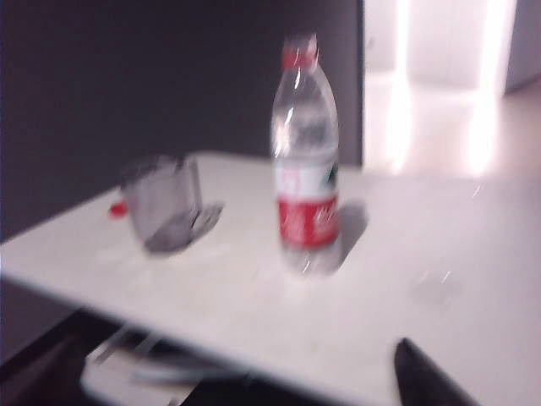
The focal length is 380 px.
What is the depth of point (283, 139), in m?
0.362
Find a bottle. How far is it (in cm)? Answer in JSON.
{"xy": [305, 122], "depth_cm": 34.9}
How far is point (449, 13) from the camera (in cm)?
468.5
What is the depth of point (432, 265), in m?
0.412
